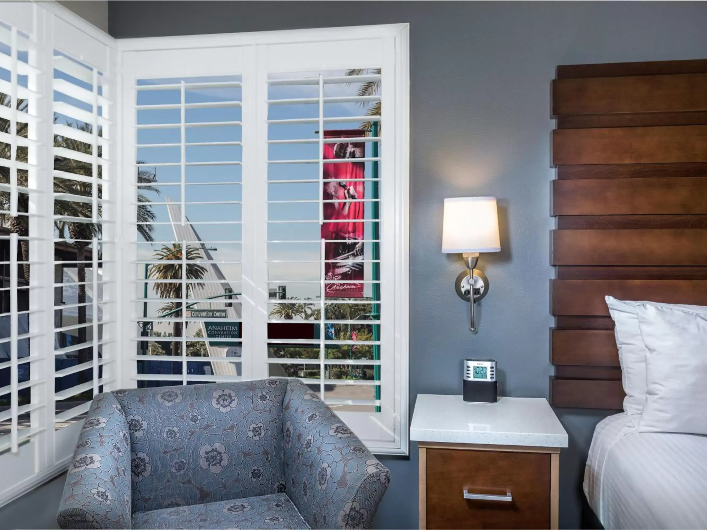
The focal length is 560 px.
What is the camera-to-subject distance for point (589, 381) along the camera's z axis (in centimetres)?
231

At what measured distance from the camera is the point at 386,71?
7.94 ft

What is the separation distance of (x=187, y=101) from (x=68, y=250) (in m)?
0.87

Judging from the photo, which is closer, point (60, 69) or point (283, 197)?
point (60, 69)

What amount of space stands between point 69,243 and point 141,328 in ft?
1.85

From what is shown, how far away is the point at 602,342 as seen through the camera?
2299 millimetres

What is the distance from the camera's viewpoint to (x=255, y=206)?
8.11 ft

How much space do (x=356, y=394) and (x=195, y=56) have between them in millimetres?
1674

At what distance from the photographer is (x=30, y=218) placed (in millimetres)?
1932

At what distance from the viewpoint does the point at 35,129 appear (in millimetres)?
1955

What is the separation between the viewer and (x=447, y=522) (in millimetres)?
1907

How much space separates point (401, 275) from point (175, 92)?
1317mm

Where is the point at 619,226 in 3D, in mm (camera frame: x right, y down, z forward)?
(1073, -154, 2294)

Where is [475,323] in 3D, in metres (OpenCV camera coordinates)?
(0.52, 0.25, 2.42)

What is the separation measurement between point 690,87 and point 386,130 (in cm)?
122

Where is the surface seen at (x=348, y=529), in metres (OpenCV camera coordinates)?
(-0.01, 0.71, 1.52)

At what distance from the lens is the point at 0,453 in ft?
5.87

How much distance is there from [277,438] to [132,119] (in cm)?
156

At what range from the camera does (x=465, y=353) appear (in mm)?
2421
